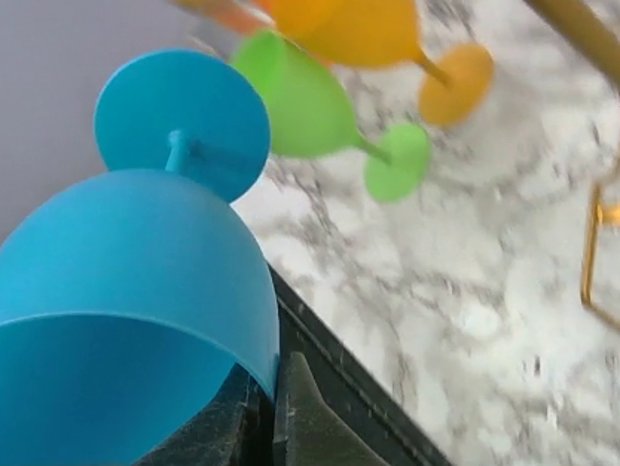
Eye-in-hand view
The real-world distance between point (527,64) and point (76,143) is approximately 59.0 cm.
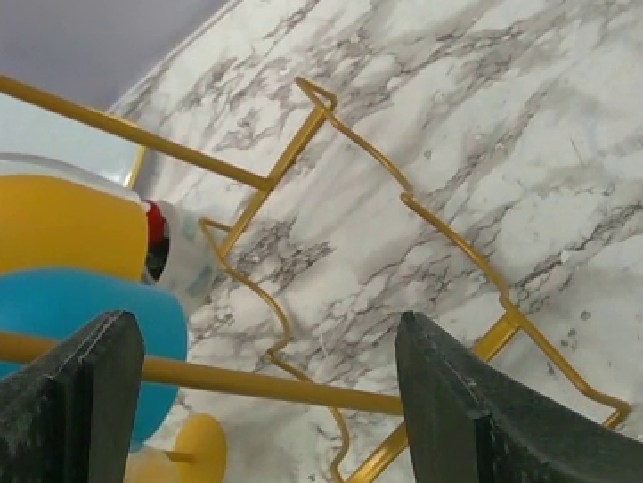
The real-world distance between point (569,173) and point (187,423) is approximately 38.2 cm.
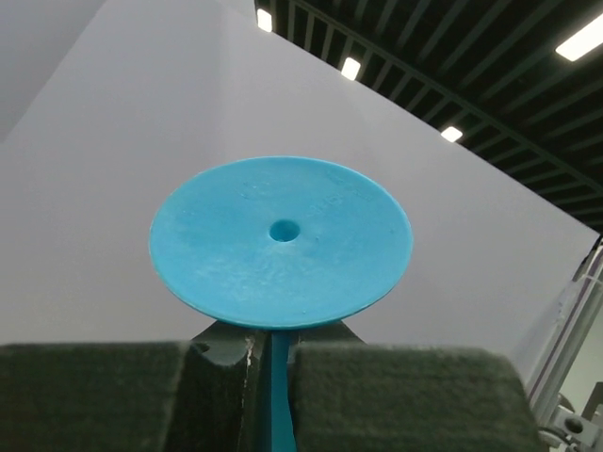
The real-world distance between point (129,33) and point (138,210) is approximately 31.6 cm.
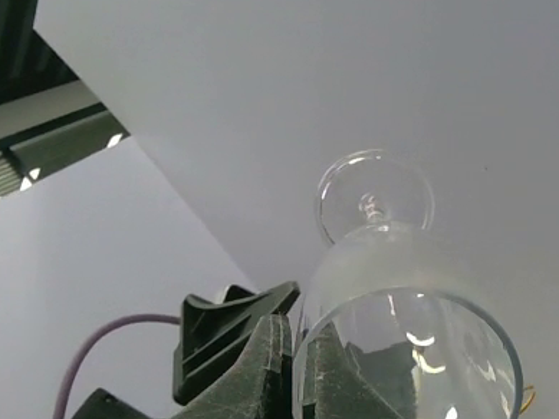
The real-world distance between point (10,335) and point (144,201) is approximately 33.8 cm.
